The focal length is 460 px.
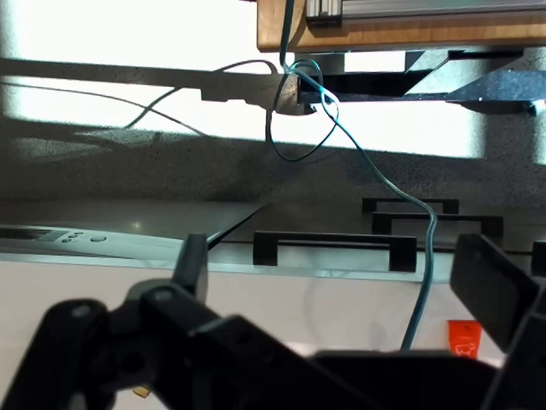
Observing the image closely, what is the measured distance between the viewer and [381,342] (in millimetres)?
513

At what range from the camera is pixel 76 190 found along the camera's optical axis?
4.849ft

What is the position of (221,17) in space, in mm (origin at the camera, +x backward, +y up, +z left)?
(-1342, 552, 152)

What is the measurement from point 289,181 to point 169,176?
1.247 feet

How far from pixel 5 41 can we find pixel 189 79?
644mm

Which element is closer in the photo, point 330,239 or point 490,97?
point 330,239

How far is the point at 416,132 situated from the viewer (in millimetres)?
1313

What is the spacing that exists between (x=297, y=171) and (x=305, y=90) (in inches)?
9.41

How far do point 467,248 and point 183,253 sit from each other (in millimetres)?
93

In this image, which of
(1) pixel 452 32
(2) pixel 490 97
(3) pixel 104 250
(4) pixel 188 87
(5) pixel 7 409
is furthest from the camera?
(4) pixel 188 87

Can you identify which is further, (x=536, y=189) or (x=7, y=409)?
(x=536, y=189)

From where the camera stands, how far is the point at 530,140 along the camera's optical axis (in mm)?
1278

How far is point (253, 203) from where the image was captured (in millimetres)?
1392

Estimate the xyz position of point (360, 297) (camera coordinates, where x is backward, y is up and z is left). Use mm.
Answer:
(-511, -102, -95)

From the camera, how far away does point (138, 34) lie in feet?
4.534

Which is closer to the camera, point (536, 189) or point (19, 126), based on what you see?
point (536, 189)

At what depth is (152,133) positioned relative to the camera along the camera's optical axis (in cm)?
141.6

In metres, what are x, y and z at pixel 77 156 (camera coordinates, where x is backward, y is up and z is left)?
(-1.461, 0.161, 0.643)

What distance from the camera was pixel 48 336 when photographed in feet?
0.315

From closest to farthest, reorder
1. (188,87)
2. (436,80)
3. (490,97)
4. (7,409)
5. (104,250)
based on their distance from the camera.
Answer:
(7,409) → (104,250) → (436,80) → (490,97) → (188,87)

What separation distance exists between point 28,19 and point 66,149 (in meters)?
0.428

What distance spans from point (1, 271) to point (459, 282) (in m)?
0.582

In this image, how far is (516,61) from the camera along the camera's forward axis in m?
1.263
